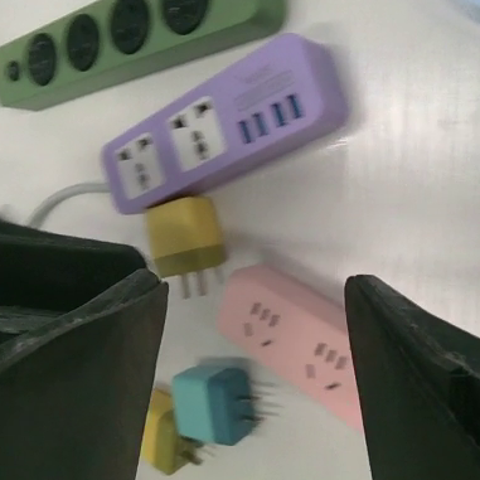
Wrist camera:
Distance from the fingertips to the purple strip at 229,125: 136 mm.
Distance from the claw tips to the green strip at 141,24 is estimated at 209 mm.
